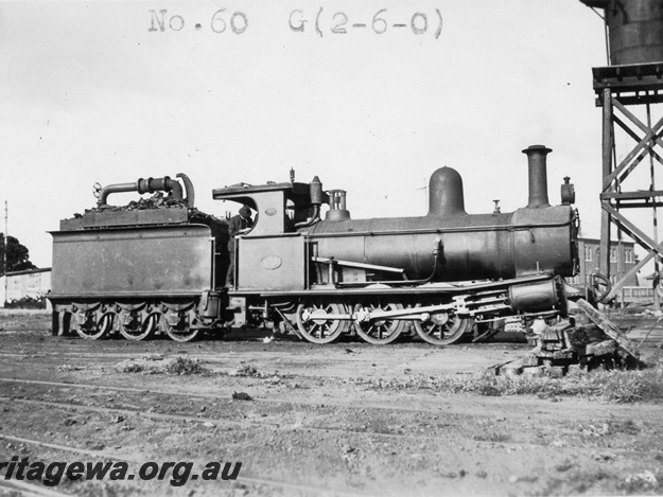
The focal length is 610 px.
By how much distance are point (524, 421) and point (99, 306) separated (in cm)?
1188

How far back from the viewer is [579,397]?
21.5 ft

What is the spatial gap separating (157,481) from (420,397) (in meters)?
3.28

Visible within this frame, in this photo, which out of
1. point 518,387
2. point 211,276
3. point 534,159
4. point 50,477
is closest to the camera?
point 50,477

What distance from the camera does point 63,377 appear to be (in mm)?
8300

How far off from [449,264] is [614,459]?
24.9 ft

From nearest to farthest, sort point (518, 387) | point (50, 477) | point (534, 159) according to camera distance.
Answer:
point (50, 477) < point (518, 387) < point (534, 159)

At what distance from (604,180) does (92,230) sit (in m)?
11.5

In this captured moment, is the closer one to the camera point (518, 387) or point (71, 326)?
point (518, 387)

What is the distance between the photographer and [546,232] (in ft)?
36.6

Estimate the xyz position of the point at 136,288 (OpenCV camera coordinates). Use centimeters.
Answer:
(-463, 96, 1424)

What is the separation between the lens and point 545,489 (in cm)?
406

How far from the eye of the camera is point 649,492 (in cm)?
406

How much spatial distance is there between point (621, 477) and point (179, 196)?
12.6 metres

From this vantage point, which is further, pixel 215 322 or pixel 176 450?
pixel 215 322

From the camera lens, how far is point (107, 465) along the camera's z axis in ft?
14.6

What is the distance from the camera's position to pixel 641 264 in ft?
34.8

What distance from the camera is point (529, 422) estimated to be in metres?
5.51

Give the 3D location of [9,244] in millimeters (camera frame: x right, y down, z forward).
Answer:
(-27251, -357, 50493)

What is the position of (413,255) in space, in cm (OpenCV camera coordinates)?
(164, 15, 1221)

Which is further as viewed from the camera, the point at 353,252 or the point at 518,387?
the point at 353,252

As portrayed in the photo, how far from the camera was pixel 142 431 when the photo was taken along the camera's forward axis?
5521 millimetres

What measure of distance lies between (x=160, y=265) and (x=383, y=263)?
530 centimetres
